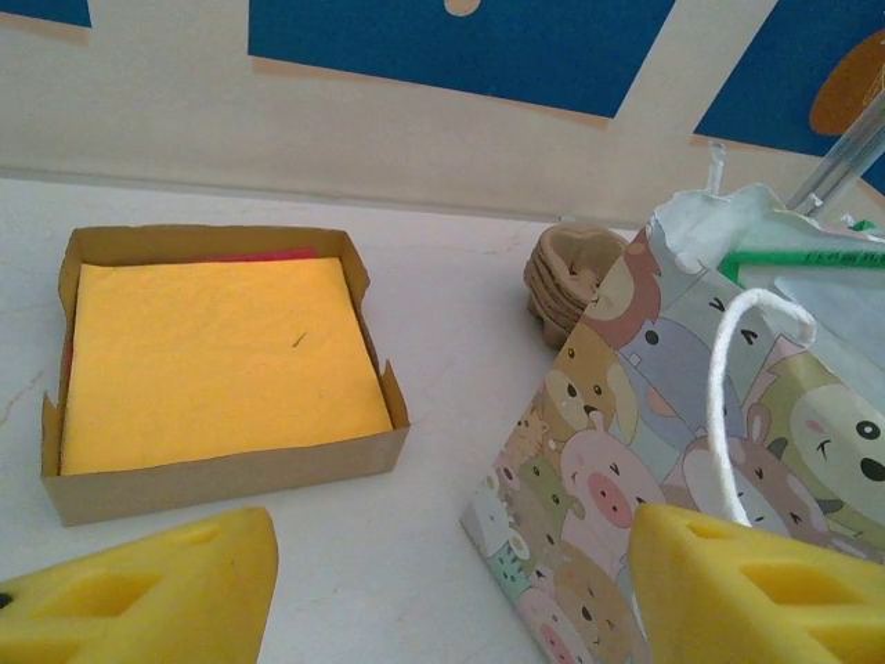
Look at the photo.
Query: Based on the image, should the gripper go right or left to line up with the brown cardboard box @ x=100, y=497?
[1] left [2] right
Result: 1
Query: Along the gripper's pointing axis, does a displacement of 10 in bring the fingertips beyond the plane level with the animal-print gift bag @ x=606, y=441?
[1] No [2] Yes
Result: 2
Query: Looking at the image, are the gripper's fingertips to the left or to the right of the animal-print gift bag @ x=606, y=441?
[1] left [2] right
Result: 1
